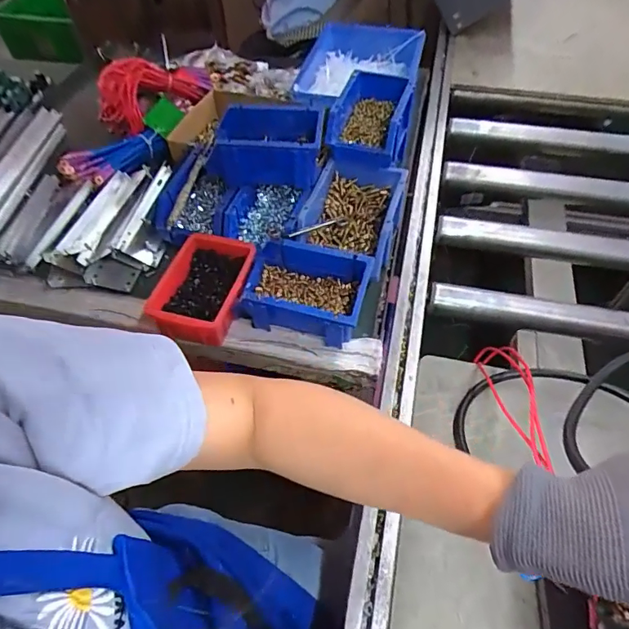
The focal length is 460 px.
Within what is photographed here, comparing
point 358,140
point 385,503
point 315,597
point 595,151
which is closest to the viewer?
point 385,503

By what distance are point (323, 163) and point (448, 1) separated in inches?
25.84

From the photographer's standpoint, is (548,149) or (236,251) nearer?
(236,251)

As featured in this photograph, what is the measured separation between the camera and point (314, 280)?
0.61 meters

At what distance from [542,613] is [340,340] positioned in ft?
1.12

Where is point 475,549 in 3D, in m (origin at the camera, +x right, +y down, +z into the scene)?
(0.164, 0.239, 0.464)

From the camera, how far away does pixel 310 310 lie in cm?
52.6

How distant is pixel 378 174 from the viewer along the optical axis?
679 mm

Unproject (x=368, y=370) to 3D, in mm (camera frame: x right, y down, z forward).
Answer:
(66, 68, 551)

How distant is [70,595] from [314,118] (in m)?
0.60

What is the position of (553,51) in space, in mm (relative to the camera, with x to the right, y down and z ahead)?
(582, -642, 1113)

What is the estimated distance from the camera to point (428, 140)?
0.85 meters

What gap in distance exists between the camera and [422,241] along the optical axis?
737 mm

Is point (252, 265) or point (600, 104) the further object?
point (600, 104)

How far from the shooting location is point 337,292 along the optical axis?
59.2 cm

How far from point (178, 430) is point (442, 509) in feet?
0.52

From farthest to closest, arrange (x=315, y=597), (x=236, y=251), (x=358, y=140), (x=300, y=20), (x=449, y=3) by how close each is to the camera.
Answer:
(x=300, y=20), (x=449, y=3), (x=358, y=140), (x=236, y=251), (x=315, y=597)

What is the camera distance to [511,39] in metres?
1.07

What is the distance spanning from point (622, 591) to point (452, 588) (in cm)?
29.8

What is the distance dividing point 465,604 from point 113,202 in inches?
27.53

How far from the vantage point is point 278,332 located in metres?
0.59

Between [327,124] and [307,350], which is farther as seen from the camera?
[327,124]

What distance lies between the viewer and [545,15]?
1150 millimetres
